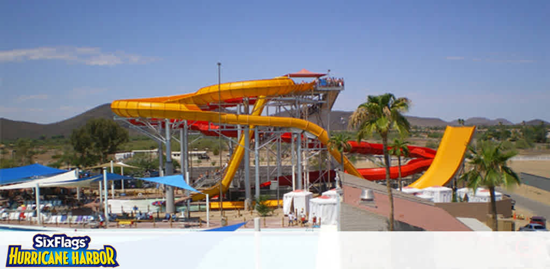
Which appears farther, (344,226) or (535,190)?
(535,190)

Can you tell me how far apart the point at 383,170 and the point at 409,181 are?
219 inches

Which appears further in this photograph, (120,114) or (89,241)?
(120,114)

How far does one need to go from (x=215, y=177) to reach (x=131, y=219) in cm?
1176

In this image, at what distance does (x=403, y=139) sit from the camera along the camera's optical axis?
61.0ft

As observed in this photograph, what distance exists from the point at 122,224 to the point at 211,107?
1455cm

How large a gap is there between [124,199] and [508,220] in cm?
2477

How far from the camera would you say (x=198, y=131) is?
37188 mm

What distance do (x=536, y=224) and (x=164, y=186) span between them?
2661 centimetres

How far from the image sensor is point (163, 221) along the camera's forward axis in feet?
75.0

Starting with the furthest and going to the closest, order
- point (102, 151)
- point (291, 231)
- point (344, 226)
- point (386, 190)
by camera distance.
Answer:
1. point (102, 151)
2. point (386, 190)
3. point (344, 226)
4. point (291, 231)

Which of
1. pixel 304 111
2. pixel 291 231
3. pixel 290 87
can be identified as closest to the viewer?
pixel 291 231

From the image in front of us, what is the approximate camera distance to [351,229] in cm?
1473

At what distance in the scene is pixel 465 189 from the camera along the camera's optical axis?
3156 centimetres

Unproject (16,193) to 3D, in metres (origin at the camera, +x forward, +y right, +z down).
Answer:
(35.97, -21.78, 5.00)

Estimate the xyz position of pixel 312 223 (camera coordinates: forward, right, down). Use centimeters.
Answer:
(2473, 216, 515)

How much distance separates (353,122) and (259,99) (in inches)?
643

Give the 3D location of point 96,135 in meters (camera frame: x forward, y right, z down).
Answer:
(60.69, -25.30, 0.11)

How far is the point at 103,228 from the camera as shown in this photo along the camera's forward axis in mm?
20438

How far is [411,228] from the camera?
16094 millimetres

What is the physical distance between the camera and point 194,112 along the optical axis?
2720 centimetres

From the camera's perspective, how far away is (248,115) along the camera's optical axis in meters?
29.5

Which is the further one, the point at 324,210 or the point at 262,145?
the point at 262,145
